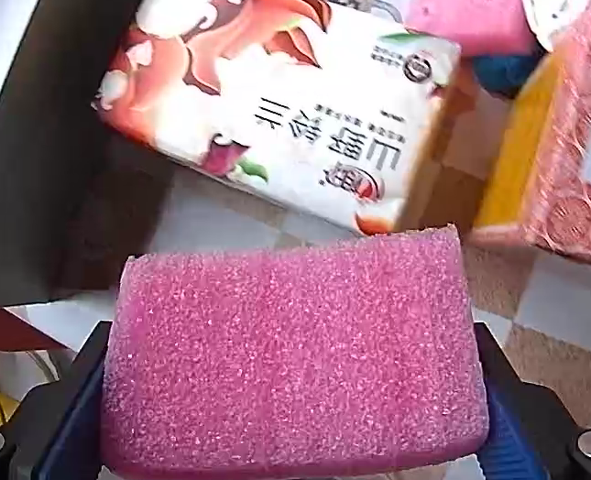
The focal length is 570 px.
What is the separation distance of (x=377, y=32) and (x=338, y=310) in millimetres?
165

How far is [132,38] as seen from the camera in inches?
9.73

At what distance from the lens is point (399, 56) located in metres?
0.226

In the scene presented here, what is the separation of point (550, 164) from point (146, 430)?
11.5 cm

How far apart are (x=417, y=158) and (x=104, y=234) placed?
186mm

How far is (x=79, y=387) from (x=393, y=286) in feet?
0.194

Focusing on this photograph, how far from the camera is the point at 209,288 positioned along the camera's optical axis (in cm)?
10.5

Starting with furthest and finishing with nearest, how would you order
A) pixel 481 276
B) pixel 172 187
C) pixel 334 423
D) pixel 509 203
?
pixel 172 187
pixel 481 276
pixel 509 203
pixel 334 423

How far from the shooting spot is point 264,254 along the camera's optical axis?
109 mm

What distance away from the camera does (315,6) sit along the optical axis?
0.769 feet

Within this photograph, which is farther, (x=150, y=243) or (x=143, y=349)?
(x=150, y=243)

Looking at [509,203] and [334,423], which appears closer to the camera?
[334,423]

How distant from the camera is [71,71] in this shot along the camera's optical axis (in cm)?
26.2

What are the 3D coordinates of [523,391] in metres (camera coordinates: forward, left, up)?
(0.091, -0.040, -0.027)

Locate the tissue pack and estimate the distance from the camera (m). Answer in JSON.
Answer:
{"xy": [286, 99], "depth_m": 0.232}

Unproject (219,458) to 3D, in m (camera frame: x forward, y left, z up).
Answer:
(0.091, 0.013, -0.037)

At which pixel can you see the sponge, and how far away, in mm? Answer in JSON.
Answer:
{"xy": [290, 365], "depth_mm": 97}

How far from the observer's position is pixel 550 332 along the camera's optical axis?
0.272 metres

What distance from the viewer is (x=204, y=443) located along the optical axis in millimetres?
92
